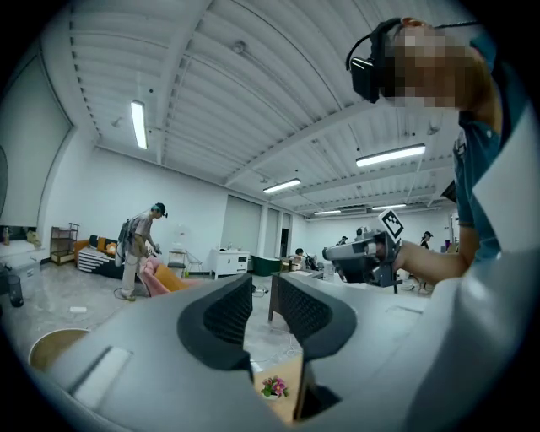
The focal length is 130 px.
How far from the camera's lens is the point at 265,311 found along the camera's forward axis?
6.140ft

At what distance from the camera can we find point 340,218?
5803 mm

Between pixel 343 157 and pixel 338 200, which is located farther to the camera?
pixel 338 200

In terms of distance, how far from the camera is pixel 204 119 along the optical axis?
1644 mm

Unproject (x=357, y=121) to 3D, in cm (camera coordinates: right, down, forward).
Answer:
(131.2, -140.7, 141.3)

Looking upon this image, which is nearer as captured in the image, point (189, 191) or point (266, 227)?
point (189, 191)

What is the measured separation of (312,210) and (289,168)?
118.59 inches

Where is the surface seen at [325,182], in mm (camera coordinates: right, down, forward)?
(1639, -957, 3488)

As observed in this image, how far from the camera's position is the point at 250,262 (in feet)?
14.41

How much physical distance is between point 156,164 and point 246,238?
367.3 centimetres

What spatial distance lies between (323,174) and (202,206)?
348.2 centimetres

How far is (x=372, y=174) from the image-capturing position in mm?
2562

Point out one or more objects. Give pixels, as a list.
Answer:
- flowers (273,388)

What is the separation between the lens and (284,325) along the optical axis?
1.52 meters

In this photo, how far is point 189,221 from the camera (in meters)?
3.18

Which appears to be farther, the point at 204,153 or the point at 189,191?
the point at 189,191

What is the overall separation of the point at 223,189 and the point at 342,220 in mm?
5456

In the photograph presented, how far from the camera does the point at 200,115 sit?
155.5cm
